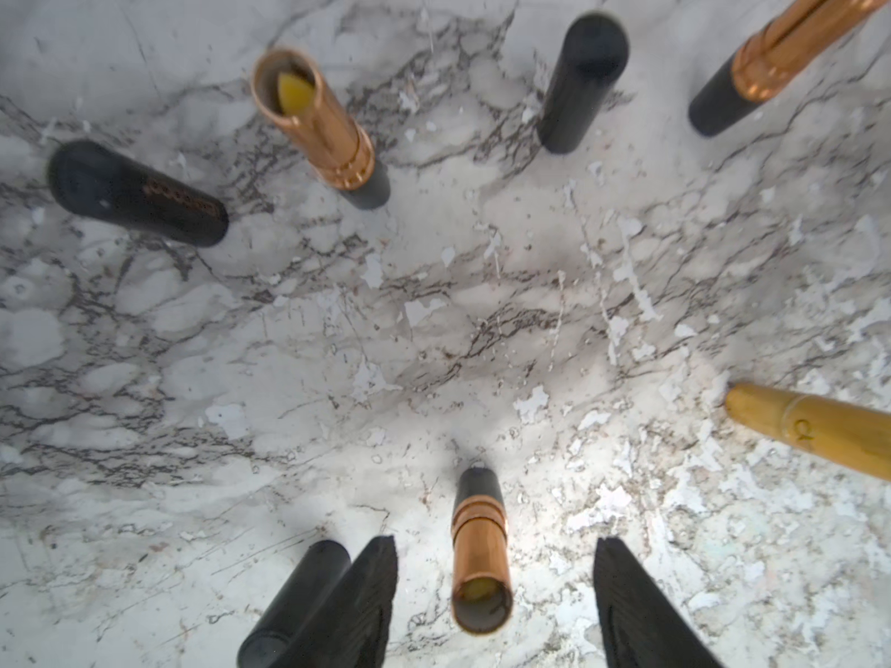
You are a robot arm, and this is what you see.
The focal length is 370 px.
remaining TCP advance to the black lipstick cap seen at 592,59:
71 mm
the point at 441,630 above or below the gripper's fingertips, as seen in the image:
Below
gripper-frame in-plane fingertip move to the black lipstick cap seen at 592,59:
Right: 30 mm and up: 108 mm
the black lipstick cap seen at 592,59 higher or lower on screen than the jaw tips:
Higher
